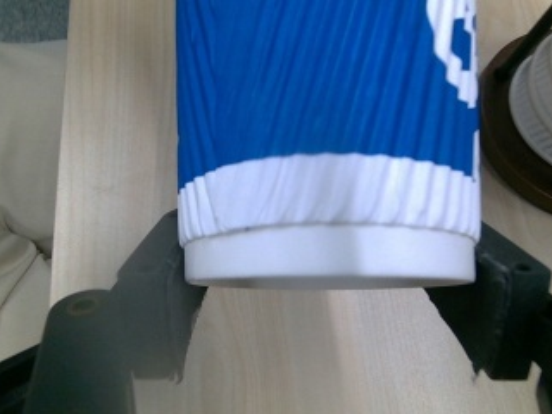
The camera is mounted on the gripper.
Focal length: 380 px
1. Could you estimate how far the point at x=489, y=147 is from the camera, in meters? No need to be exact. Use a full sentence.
In this image, the depth of the point at x=489, y=147 is roughly 0.18 m.
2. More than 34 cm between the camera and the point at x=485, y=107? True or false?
False.
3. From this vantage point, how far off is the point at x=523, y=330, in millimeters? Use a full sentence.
The point at x=523, y=330 sits 69 mm from the camera.
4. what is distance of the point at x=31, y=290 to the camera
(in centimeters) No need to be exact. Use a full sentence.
The distance from the camera to the point at x=31, y=290 is 27 cm.
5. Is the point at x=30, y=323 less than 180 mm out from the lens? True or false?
False.
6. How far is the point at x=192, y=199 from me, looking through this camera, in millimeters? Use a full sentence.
The camera is separated from the point at x=192, y=199 by 68 mm.
